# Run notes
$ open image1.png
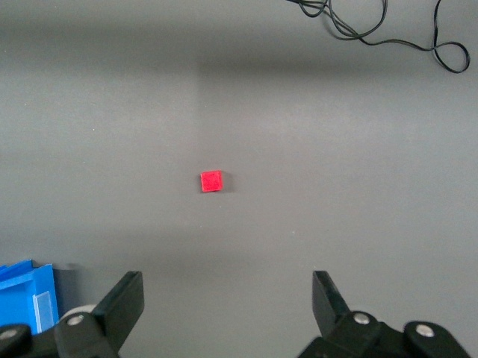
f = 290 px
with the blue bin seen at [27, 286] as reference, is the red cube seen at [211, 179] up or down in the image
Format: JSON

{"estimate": "up"}

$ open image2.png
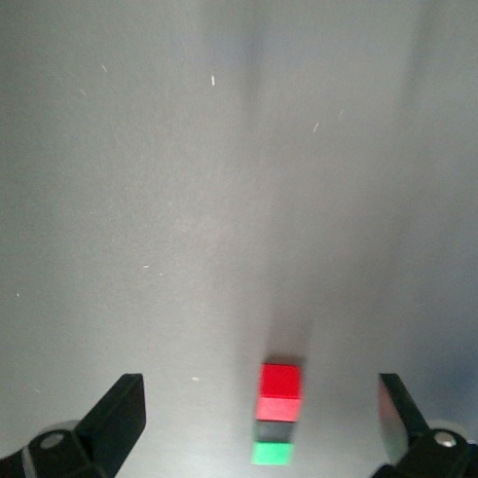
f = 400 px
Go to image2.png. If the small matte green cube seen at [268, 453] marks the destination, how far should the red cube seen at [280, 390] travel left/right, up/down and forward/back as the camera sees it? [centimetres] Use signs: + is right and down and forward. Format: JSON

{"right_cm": -1.0, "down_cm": 6.8, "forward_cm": 2.6}

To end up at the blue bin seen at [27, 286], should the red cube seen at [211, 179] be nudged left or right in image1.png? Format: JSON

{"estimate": "left"}

